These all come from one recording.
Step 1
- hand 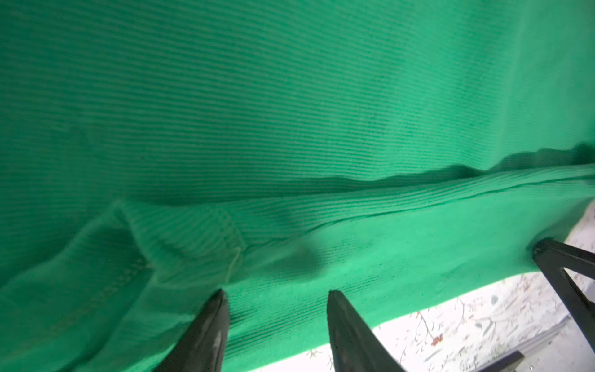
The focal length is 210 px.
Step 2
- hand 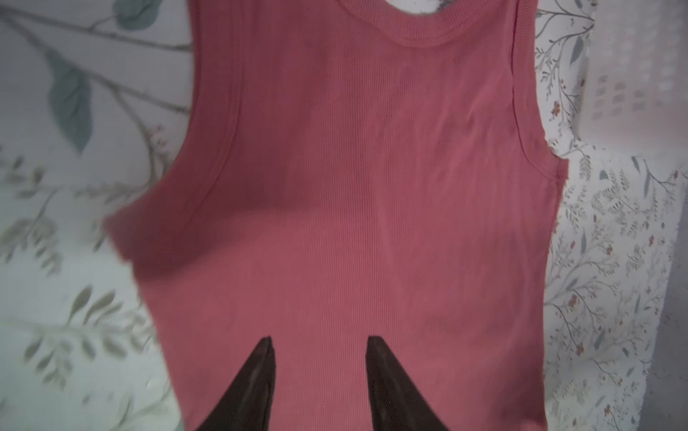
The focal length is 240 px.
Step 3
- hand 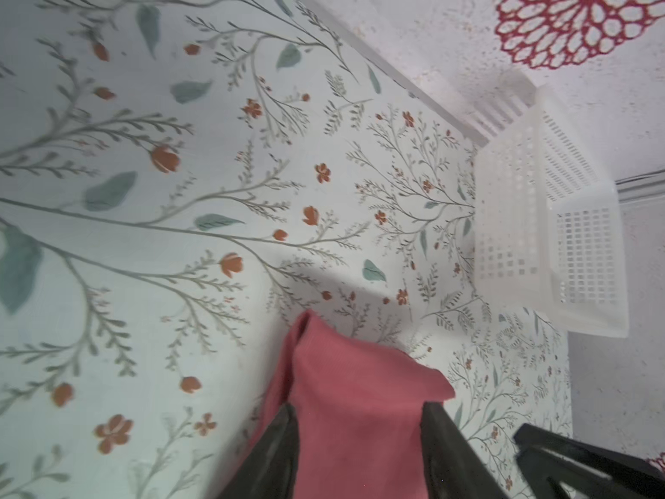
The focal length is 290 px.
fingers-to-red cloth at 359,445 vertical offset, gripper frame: down: 0.140 m
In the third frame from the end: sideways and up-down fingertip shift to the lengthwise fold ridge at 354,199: right: 0.033 m, then up: 0.042 m
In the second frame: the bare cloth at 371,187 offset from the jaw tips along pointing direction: 0.097 m
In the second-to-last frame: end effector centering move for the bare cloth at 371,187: right: 0.036 m, then up: 0.027 m
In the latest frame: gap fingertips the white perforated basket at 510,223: 0.309 m
